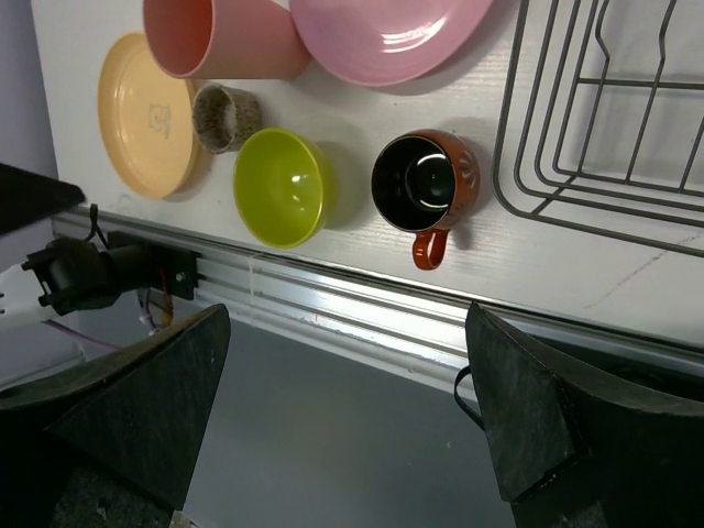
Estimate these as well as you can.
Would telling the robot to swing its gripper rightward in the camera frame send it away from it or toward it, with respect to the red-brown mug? toward it
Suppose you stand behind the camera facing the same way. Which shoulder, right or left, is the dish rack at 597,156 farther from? left
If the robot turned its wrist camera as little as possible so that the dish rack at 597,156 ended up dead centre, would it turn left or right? right
